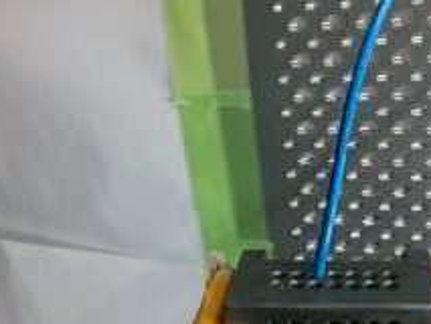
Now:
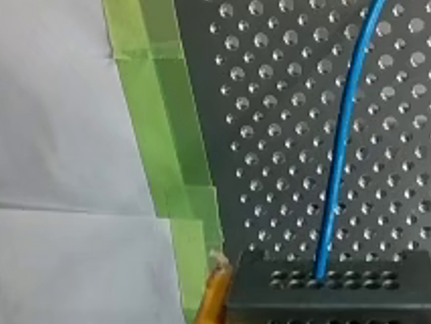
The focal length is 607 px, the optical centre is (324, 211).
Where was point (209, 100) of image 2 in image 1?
[272, 153]
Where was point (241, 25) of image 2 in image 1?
[314, 77]
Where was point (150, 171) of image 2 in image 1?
[204, 220]
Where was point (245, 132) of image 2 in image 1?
[308, 189]
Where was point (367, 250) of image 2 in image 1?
hidden
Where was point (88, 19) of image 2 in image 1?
[151, 60]
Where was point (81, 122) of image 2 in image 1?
[136, 165]
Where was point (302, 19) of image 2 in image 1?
[381, 76]
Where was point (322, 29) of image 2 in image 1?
[403, 88]
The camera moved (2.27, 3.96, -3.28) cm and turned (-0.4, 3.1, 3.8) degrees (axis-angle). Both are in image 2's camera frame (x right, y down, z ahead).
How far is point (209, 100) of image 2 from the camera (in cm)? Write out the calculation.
In image 1: (272, 153)
Lens distortion: small
Without the rotation = (272, 153) rotated by (0.4, -3.1, -3.8) degrees = (235, 153)
Disparity in y = 153 − 100 = 53 px
Pixels from centre = 153 − 211 = -58 px
Depth = (focal length × move down − pixels from centre × move ahead) / disparity = (607 × 3.96 − (-58) × (-3.28)) / 53 = (2403.72 − 190.24) / 53 = 2213.48 / 53 = 41.8 cm
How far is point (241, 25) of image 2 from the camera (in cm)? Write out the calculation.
In image 1: (314, 77)
Lens distortion: small
Without the rotation = (314, 77) rotated by (0.4, -3.1, -3.8) degrees = (272, 74)
Disparity in y = 74 − 25 = 49 px
Pixels from centre = 74 − 211 = -137 px
Depth = (focal length × move down − pixels from centre × move ahead) / disparity = (607 × 3.96 − (-137) × (-3.28)) / 49 = (2403.72 − 449.36) / 49 = 1954.36 / 49 = 39.9 cm
